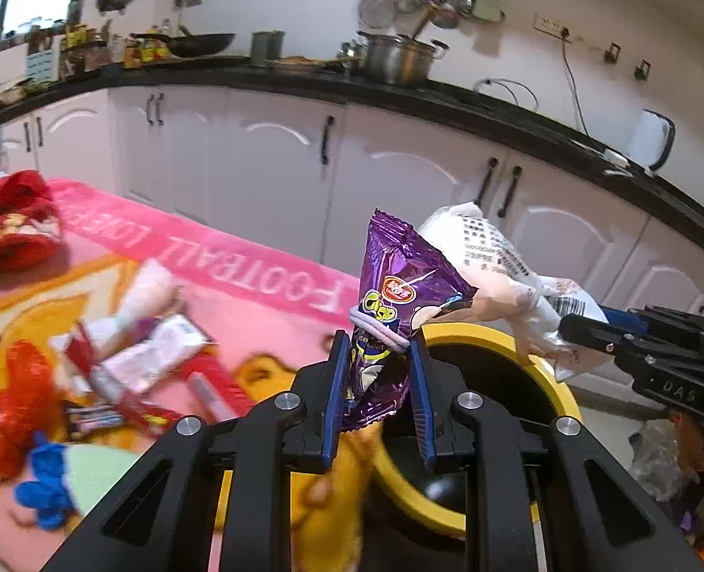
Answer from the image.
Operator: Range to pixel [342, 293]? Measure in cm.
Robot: The camera sees pixel [342, 293] at a depth of 35.1 centimetres.
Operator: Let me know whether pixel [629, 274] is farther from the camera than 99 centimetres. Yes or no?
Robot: no
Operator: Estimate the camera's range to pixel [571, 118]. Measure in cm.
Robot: The distance from the camera to pixel [571, 118] comes out to 85.8 centimetres.
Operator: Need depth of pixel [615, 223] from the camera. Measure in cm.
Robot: The distance from the camera to pixel [615, 223] is 55.2 centimetres.
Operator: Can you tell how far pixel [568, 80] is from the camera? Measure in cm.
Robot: The estimated depth of pixel [568, 80] from the camera is 78.1 centimetres.
